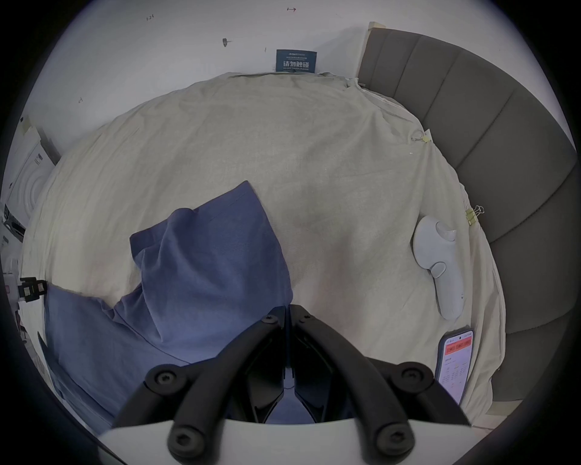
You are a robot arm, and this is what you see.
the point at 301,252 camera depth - 16.7 cm
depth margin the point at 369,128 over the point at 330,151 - 3.9 cm
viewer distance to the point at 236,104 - 31.0 cm
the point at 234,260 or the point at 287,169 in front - the point at 234,260
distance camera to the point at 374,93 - 36.7 cm
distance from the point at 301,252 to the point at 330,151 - 16.0 cm
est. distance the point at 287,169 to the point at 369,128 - 20.5 cm
